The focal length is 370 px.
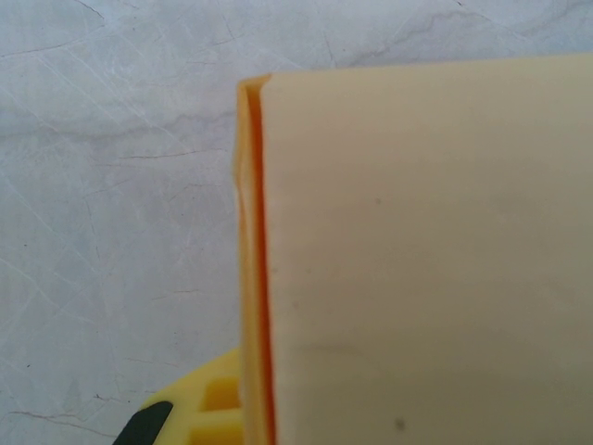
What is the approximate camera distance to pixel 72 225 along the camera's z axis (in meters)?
0.141

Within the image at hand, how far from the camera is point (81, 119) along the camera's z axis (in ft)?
0.511

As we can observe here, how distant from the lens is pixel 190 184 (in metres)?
0.144

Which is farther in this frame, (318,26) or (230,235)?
(318,26)

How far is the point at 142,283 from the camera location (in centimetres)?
13.3

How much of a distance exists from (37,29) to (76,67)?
3.2 cm

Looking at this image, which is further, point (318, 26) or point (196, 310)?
point (318, 26)

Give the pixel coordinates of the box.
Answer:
(417, 260)

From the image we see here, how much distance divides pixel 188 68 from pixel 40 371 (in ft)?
0.436

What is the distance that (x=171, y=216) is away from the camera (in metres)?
0.140

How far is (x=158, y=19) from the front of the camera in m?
0.171

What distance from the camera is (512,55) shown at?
15.8 cm

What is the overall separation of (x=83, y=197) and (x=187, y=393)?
0.361 feet

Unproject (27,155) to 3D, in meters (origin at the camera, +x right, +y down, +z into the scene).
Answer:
(-0.111, -0.029, 0.151)

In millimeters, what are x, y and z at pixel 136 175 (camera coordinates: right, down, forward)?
(-62, -19, 146)

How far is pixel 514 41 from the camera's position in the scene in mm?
160

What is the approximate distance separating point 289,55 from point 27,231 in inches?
5.14
